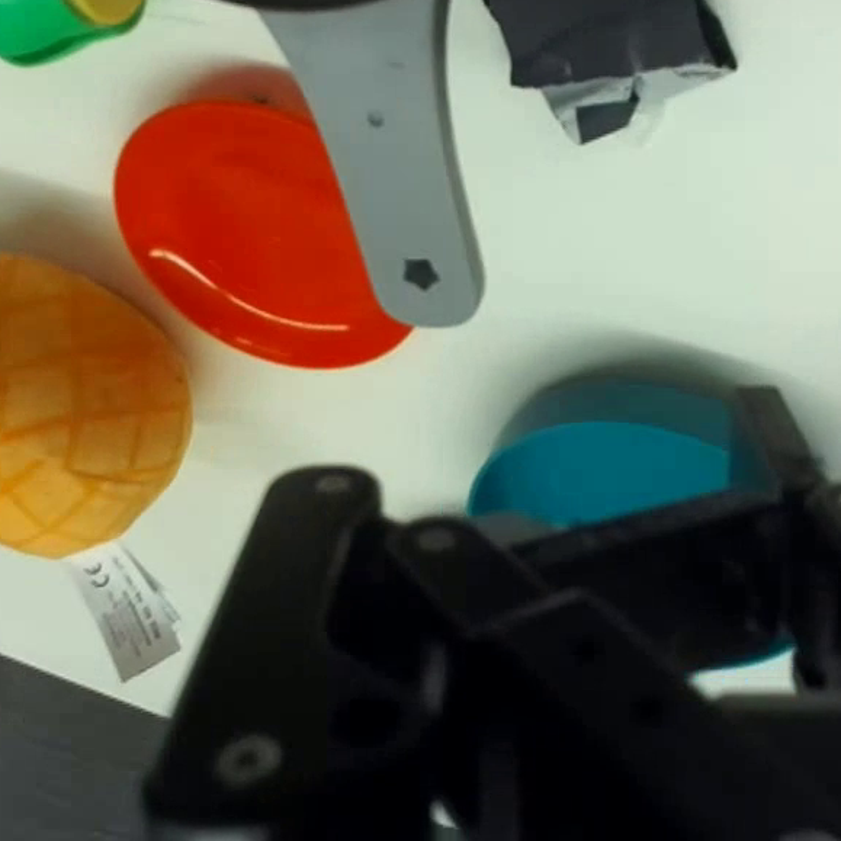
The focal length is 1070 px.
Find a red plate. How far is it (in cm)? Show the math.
Pixel: (231, 231)
Edges: (180, 103), (307, 369)
Span in pixels = sqrt((307 - 180)^2 + (369 - 103)^2) = 295 px
Actual span: about 9.0 cm
Distance from the camera = focal length * actual span / span in pixels = 1070 * 9.0 / 295 = 32.6 cm
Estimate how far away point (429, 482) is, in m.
0.374
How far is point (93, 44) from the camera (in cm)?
29.5
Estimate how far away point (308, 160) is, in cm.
29.3
